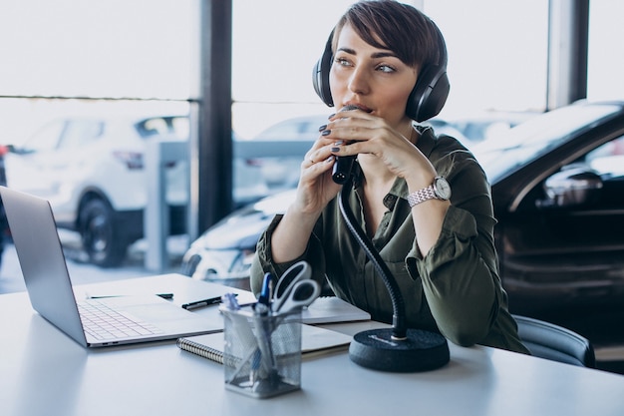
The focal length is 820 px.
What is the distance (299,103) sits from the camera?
4965 mm

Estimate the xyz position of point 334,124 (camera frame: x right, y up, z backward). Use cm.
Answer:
(4, 15, -150)

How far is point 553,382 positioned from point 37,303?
3.28ft

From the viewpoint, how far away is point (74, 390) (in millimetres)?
1173

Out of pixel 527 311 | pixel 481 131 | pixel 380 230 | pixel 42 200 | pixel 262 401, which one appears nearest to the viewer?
pixel 262 401

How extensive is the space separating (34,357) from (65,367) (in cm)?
10

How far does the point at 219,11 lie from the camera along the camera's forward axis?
4340mm

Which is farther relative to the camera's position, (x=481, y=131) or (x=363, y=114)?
(x=481, y=131)

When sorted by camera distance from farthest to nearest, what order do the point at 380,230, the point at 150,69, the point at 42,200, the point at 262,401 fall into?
the point at 150,69 → the point at 380,230 → the point at 42,200 → the point at 262,401

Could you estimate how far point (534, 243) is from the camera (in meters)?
2.98

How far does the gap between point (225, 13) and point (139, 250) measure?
4.86ft

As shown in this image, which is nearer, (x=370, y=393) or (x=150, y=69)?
(x=370, y=393)

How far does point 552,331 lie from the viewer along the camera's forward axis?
1646mm

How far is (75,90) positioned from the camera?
4.15 meters

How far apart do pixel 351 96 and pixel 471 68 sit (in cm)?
386

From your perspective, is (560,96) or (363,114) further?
(560,96)

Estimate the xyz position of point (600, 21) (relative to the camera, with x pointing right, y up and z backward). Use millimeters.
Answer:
(2053, 1326, -5828)

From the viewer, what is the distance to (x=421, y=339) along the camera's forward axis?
1334mm

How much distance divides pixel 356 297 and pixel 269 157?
11.8 feet

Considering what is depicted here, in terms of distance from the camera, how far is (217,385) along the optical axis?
46.7 inches

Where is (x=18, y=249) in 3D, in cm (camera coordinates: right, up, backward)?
(-58, -8, -162)

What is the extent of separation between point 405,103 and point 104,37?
2921 mm

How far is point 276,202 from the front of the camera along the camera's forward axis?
143 inches
